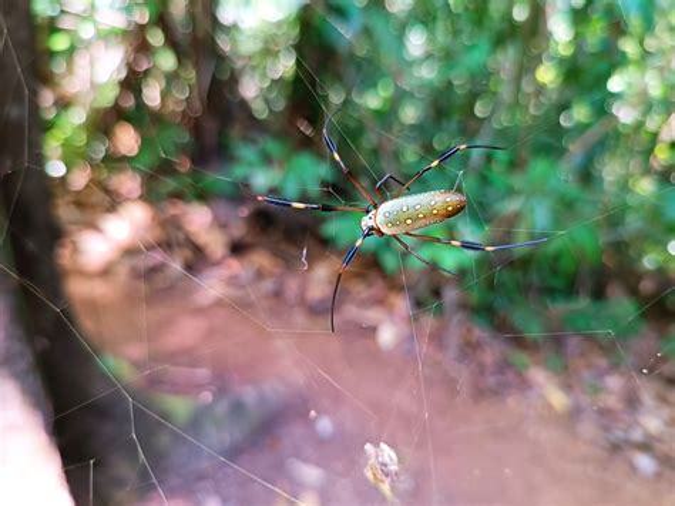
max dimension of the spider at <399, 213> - 3.1 inches
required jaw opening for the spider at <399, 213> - 1.8 inches
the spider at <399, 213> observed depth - 9.9 inches
